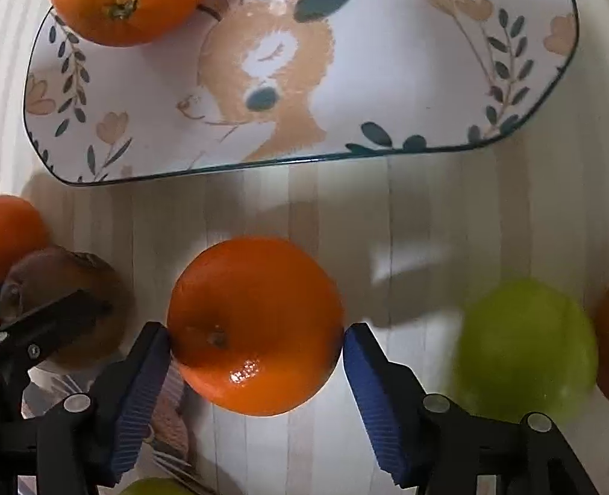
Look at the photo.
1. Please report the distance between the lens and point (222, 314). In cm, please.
approx. 10.1 cm
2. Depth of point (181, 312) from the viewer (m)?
approx. 0.107 m
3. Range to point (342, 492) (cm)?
approx. 14.7 cm
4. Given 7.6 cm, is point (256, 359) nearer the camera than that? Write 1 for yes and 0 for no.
0
